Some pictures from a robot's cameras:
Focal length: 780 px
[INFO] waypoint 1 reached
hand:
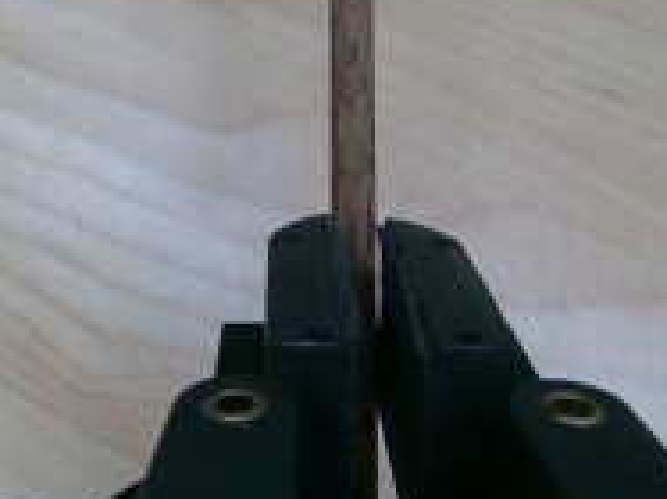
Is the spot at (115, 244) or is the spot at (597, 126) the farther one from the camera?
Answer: spot at (597, 126)
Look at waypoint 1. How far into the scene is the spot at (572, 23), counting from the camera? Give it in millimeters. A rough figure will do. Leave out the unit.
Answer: 203
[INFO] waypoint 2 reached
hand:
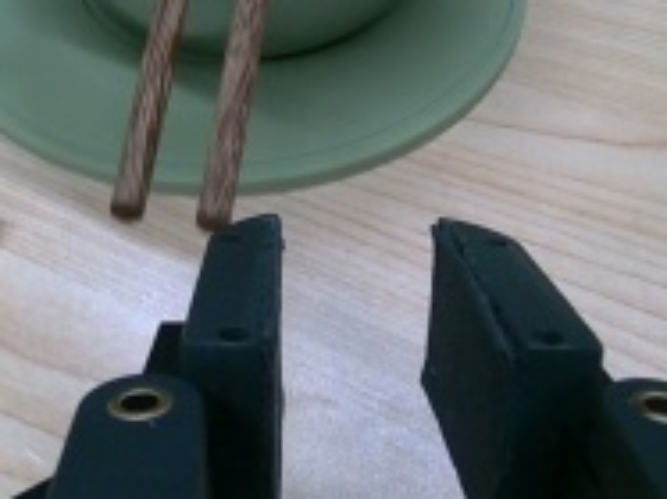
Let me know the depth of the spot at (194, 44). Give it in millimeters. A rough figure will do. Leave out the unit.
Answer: 182
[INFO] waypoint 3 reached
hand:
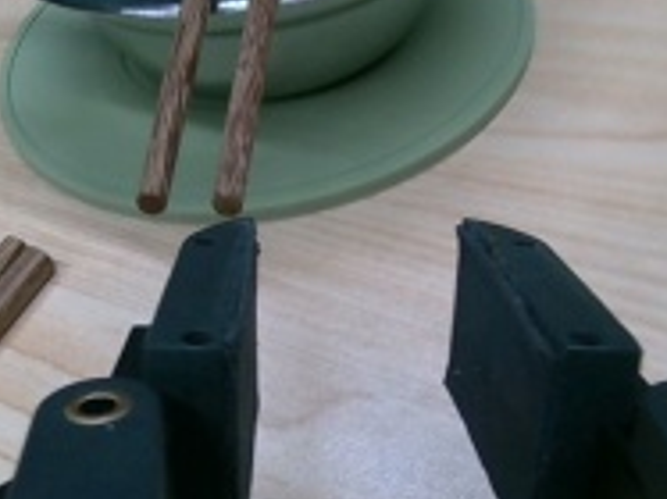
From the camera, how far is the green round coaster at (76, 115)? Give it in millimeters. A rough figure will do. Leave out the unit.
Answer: 214
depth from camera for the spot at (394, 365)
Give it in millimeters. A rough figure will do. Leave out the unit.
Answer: 156
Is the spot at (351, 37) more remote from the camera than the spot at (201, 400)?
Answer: Yes.
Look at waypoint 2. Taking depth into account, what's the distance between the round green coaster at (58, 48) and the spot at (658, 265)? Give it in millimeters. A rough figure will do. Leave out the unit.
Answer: 151
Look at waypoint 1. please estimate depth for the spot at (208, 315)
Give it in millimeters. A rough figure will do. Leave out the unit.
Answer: 159
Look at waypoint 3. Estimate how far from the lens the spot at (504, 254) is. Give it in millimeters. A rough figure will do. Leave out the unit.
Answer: 85
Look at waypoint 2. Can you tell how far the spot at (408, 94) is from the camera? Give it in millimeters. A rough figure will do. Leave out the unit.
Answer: 187
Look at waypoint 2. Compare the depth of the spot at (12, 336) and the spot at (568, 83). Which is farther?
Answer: spot at (568, 83)
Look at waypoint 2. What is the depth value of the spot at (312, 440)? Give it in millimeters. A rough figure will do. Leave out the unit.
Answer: 141
